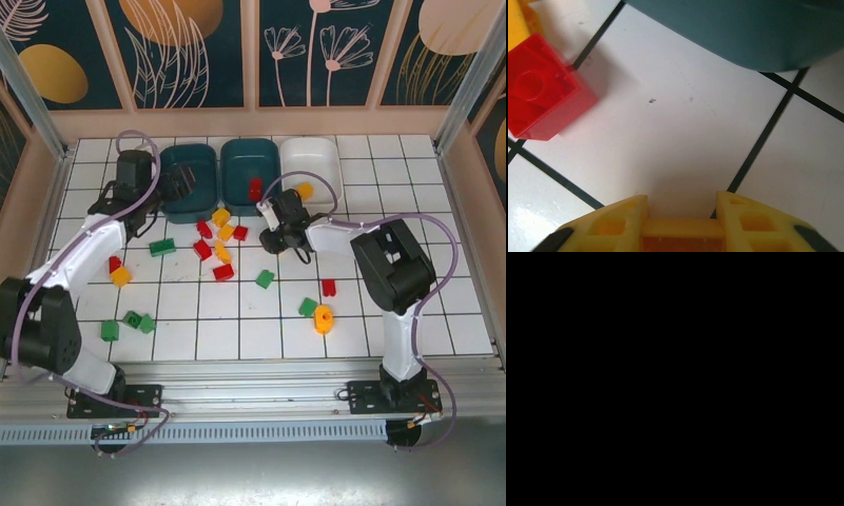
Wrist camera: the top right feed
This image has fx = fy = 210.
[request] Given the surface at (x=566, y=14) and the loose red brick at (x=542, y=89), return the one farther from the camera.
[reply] The surface at (x=566, y=14)
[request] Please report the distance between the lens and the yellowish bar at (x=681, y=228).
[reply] 3.2 inches
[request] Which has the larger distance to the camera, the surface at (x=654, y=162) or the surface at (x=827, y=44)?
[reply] The surface at (x=654, y=162)
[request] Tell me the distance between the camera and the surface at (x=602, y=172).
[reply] 3.9 inches
